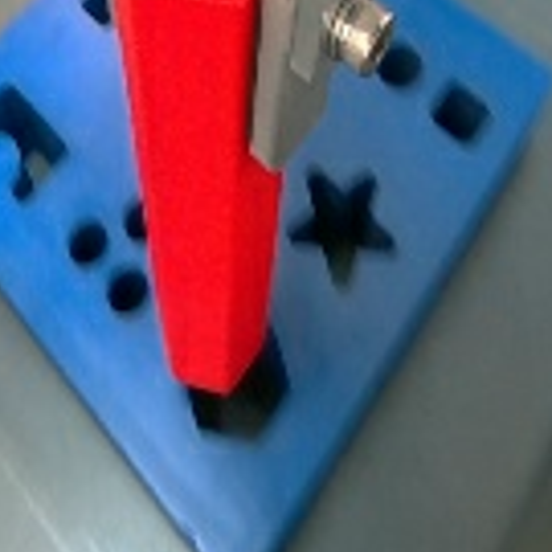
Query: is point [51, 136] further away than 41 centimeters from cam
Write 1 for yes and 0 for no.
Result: 0
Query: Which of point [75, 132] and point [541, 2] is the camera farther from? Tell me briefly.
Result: Point [541, 2] is the farther one.
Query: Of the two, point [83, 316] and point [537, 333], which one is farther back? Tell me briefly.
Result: The more distant is point [537, 333].
